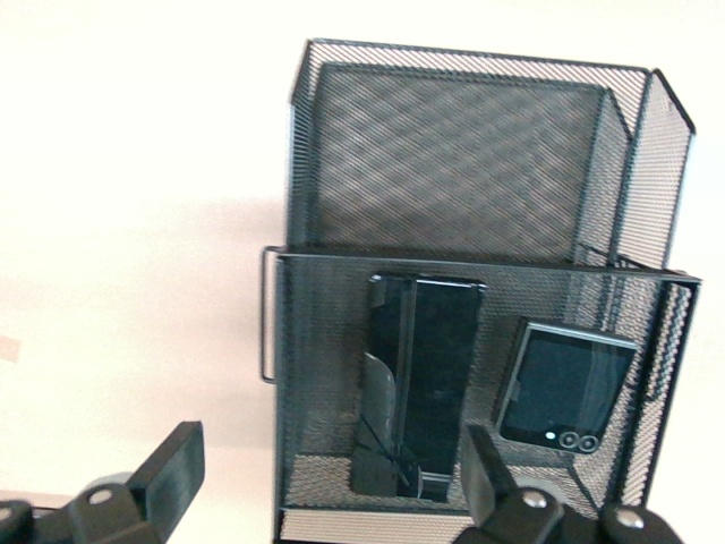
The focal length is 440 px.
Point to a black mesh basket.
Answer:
(453, 136)

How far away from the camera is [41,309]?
407mm

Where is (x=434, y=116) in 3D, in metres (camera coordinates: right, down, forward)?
(0.059, -0.135, 0.374)

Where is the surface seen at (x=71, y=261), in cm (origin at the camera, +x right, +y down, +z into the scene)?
(-26.9, -1.2, 39.8)

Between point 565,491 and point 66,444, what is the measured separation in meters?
0.474

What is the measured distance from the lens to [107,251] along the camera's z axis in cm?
39.7

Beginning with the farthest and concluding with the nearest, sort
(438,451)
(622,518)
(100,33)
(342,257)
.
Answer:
(100,33) → (438,451) → (342,257) → (622,518)

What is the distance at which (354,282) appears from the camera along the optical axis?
27.7cm

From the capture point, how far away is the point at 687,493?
0.470m

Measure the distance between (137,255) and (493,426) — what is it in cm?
33.4

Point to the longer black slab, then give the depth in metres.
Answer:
[419, 387], 0.282 metres

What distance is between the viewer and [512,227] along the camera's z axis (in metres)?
0.396

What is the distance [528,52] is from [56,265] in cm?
46.0

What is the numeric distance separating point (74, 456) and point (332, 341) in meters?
0.340

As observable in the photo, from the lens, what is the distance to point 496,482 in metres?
0.115

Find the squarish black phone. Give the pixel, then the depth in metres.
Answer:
(565,387), 0.280 metres

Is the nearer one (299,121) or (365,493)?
(299,121)

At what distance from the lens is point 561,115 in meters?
0.375

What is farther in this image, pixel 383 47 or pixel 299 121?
pixel 383 47

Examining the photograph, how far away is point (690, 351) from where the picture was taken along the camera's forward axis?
0.436 metres
